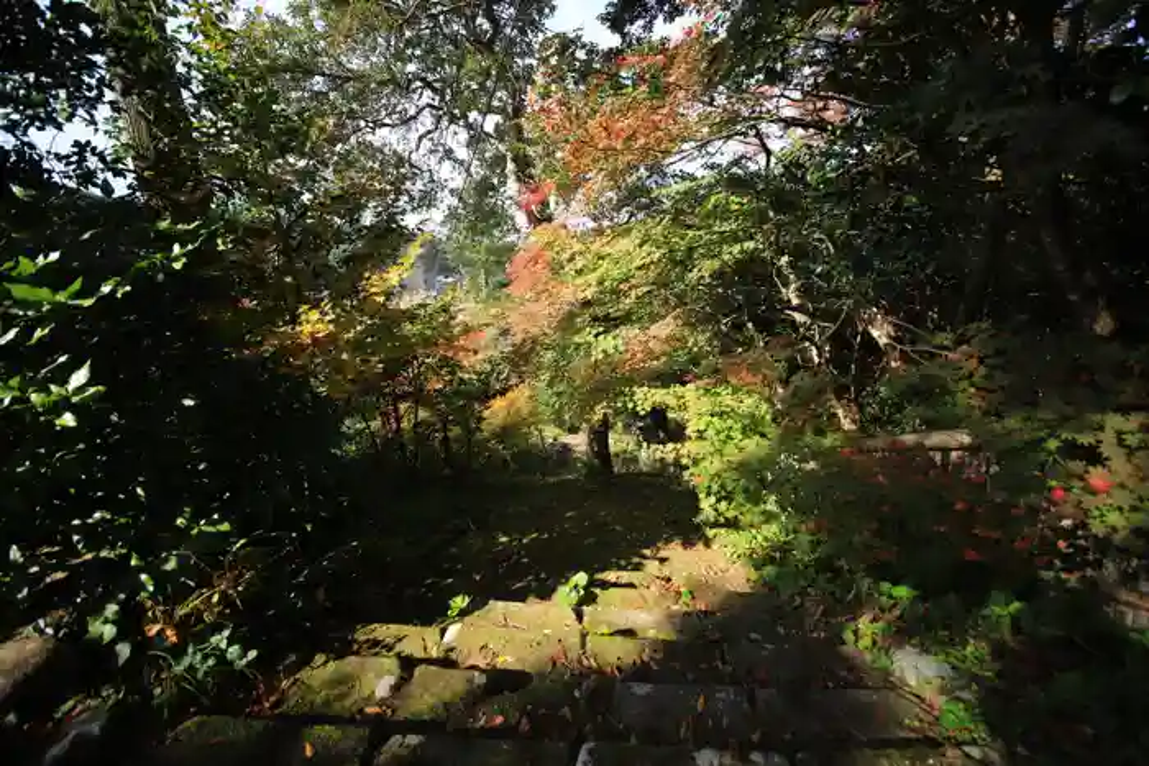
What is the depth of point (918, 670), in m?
2.551
